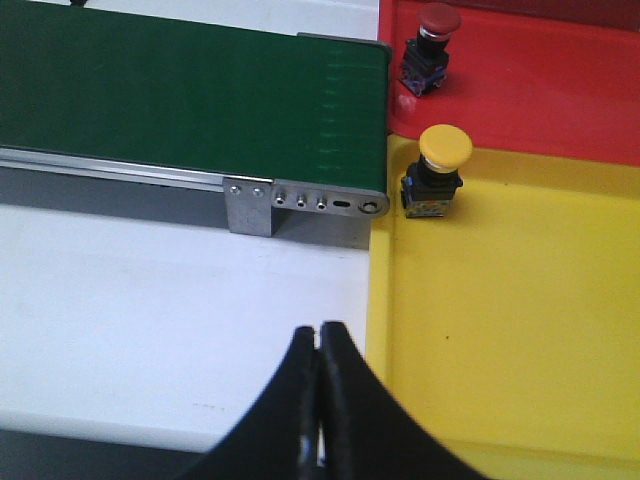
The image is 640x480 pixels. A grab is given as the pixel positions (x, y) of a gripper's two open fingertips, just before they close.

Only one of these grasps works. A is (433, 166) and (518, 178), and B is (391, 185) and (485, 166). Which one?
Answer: B

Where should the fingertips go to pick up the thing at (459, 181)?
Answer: [[399, 156], [475, 184]]

